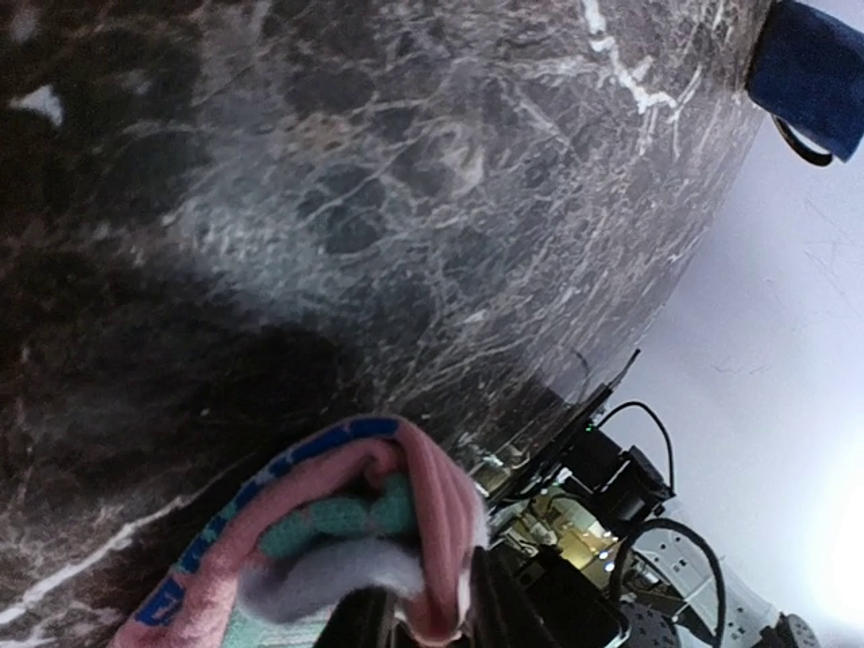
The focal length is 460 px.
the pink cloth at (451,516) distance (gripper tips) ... 2.6 cm
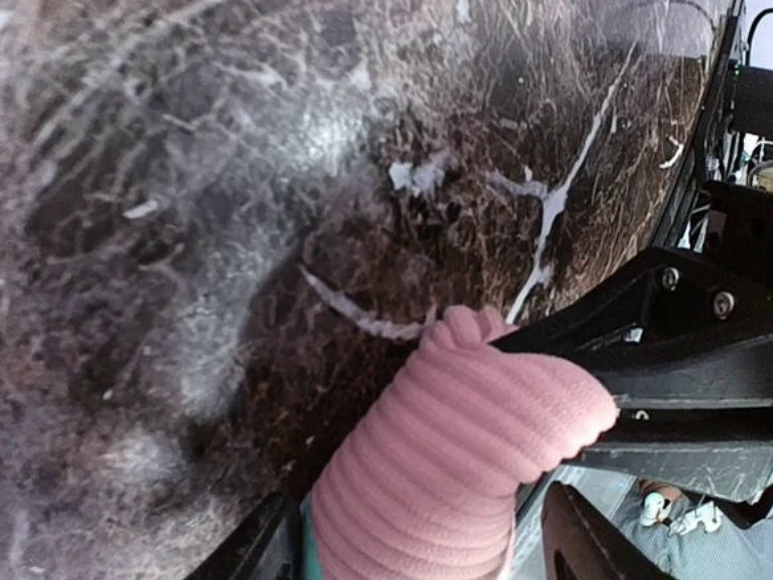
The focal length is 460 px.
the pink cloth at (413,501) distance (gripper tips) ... 2.9 cm
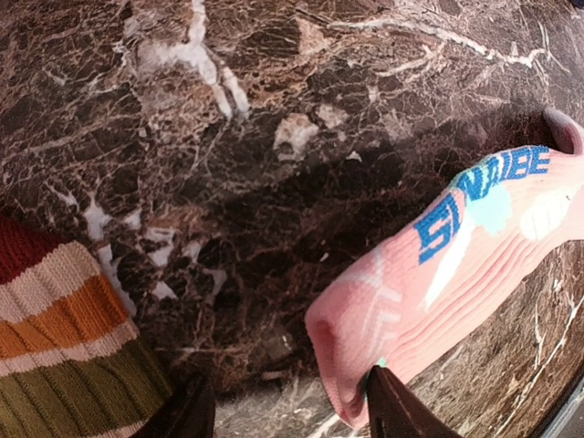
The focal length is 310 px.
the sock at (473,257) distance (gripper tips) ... 9.0 cm
